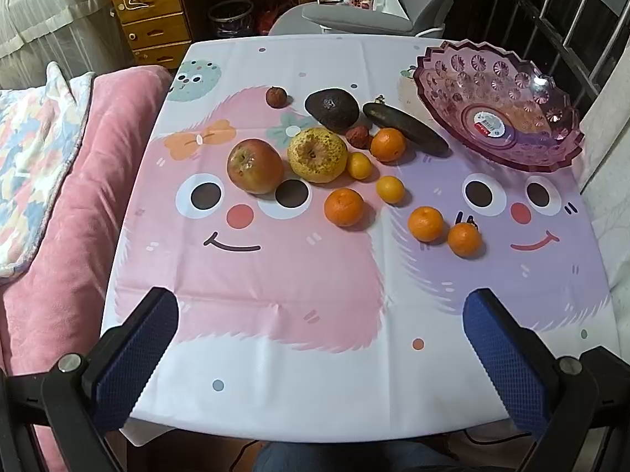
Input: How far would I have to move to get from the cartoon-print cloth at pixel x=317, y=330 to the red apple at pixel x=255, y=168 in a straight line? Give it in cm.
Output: 19.3
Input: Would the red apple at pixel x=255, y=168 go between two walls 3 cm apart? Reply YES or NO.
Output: NO
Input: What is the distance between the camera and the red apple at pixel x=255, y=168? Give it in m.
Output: 0.387
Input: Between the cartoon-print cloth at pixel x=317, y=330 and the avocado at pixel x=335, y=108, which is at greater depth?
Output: avocado
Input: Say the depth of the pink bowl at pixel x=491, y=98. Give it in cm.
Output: 50.9
